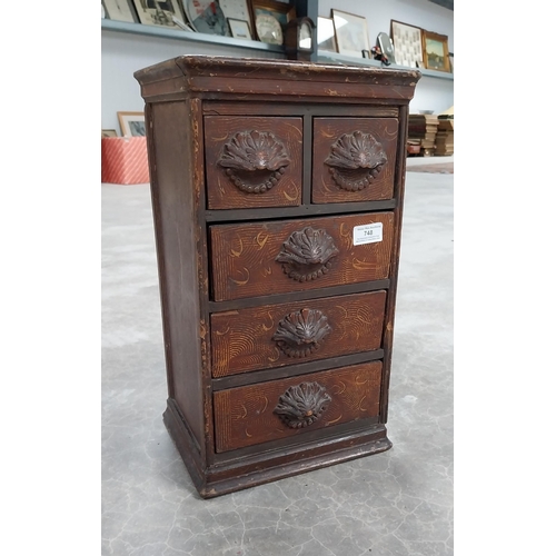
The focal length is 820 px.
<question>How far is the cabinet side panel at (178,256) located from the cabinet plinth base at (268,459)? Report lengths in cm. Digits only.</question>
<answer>28.9</answer>
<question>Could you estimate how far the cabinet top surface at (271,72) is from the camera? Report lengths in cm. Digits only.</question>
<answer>92.0</answer>
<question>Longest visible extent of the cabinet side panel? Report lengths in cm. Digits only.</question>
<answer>43.6</answer>
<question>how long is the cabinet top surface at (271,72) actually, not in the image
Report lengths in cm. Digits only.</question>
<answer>31.7</answer>
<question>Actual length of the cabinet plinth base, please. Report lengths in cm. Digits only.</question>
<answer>27.4</answer>
